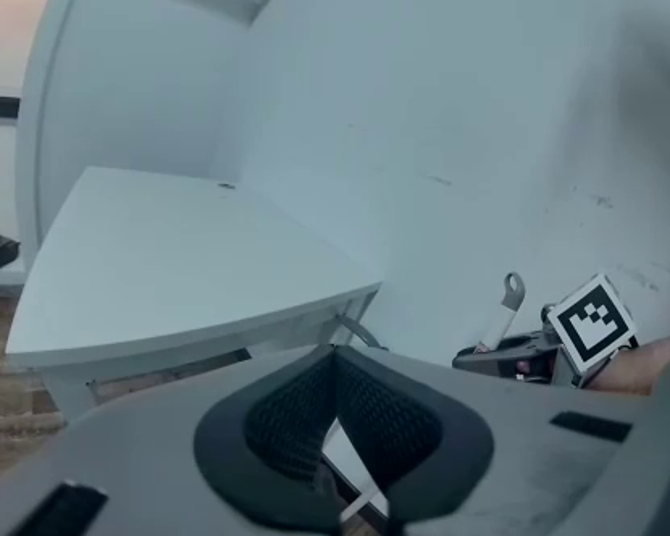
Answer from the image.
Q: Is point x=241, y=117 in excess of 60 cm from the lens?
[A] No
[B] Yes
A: [B]
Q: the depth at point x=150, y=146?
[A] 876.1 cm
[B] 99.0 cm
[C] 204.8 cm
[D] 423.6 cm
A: [B]
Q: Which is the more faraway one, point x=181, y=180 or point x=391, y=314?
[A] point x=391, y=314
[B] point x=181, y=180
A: [B]
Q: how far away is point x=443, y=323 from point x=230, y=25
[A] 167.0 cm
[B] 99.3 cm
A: [A]
